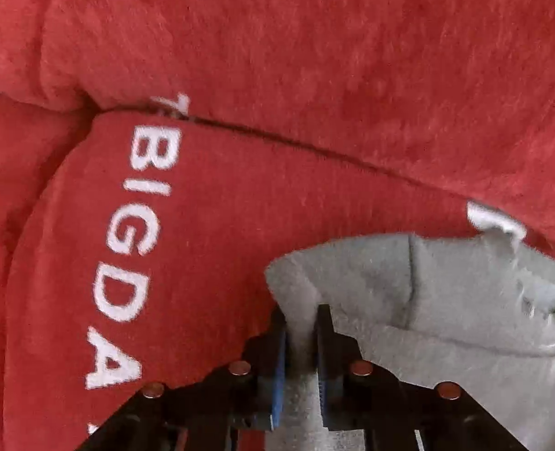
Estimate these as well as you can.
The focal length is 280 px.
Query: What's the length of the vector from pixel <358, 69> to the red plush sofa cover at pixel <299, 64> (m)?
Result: It comes to 0.022 m.
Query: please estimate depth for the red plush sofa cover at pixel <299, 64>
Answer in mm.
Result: The red plush sofa cover at pixel <299, 64> sits about 96 mm away.
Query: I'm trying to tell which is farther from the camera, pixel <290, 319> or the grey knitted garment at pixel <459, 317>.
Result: the grey knitted garment at pixel <459, 317>
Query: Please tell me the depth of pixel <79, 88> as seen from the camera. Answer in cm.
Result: It's about 13.6 cm away.
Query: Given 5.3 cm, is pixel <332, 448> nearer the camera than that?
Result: No
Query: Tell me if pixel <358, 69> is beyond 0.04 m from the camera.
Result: Yes
